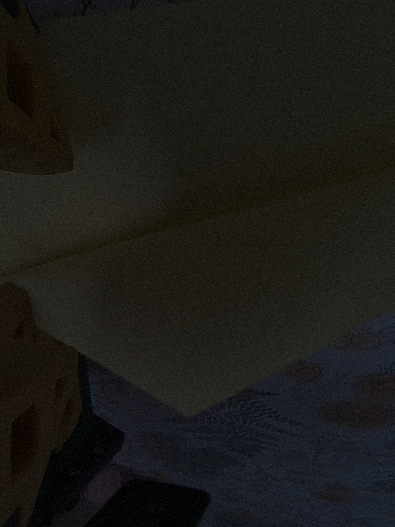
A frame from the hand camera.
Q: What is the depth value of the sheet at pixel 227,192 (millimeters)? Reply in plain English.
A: The camera sees the sheet at pixel 227,192 at a depth of 104 mm.
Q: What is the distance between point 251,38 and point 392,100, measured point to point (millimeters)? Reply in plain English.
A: Going straight from point 251,38 to point 392,100 covers 33 mm.
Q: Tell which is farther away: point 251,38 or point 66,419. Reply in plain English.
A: Between point 251,38 and point 66,419, the one lying at greater depth is point 66,419.
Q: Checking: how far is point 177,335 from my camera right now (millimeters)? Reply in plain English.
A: Point 177,335 is at a depth of 102 mm.
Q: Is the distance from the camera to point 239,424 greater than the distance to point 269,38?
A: Yes.
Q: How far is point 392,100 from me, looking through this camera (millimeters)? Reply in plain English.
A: Along the camera's viewing axis, point 392,100 is 77 mm out.
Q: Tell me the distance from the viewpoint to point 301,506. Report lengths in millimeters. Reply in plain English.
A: The photo places point 301,506 at a depth of 422 mm.
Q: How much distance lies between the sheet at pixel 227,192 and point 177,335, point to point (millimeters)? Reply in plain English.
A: The distance of the sheet at pixel 227,192 from point 177,335 is about 43 mm.
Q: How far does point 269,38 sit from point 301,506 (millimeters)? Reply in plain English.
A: Taking depth into account, point 301,506 and point 269,38 are 489 mm apart.
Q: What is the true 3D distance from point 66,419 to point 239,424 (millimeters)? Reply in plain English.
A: Between point 66,419 and point 239,424, the distance is 145 mm.
